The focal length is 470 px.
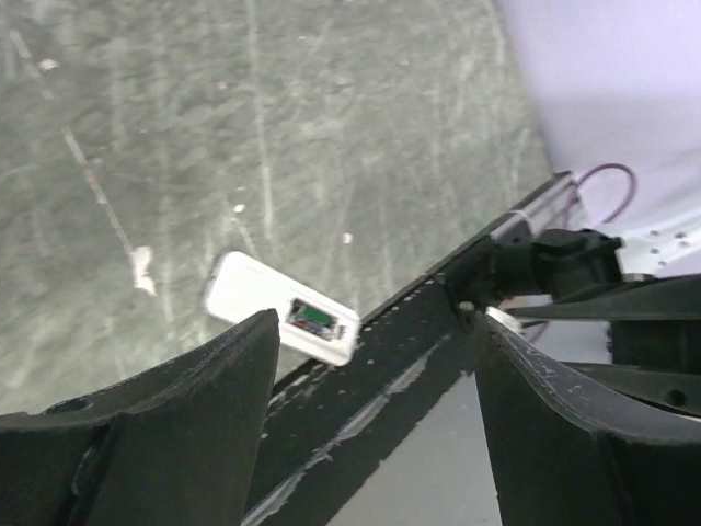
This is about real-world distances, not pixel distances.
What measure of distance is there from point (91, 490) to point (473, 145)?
1.892ft

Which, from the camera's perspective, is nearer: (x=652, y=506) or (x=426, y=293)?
(x=652, y=506)

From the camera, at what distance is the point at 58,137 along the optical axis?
0.30 metres

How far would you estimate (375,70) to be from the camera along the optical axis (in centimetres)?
47.9

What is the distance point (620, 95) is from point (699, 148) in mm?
130

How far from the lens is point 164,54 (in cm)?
34.6

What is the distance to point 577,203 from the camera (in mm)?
749

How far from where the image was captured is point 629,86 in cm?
63.2

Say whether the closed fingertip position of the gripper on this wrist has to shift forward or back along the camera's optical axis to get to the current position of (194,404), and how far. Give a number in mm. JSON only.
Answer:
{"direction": "back", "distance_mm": 60}

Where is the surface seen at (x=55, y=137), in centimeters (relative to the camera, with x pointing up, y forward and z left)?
(7.5, 29.9, 17.6)

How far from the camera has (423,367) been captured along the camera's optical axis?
47.4cm

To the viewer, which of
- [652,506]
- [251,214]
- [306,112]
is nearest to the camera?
[652,506]

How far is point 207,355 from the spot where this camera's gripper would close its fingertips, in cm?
5.8

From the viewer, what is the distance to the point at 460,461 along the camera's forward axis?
0.50 metres

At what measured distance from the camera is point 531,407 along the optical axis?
83 millimetres

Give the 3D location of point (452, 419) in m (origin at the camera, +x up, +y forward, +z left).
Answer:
(-0.168, 0.499, -0.111)

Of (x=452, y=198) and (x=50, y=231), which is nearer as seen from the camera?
(x=50, y=231)

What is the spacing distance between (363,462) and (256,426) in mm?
318

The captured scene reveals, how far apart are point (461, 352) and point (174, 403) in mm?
467

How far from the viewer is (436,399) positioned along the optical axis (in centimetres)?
48.2

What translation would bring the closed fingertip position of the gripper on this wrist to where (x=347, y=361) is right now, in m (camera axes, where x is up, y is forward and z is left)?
(-0.068, 0.271, 0.009)

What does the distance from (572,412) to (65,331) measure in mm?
301

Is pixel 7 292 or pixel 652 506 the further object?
pixel 7 292

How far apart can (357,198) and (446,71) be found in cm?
22.8

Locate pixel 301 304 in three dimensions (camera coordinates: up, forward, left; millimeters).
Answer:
(-32, 374, 37)

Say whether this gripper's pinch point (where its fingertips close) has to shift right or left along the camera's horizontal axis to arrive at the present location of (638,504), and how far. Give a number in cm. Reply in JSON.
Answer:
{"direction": "right", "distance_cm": 2.6}

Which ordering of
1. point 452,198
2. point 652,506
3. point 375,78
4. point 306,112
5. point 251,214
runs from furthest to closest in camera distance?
point 452,198 > point 375,78 > point 306,112 > point 251,214 > point 652,506
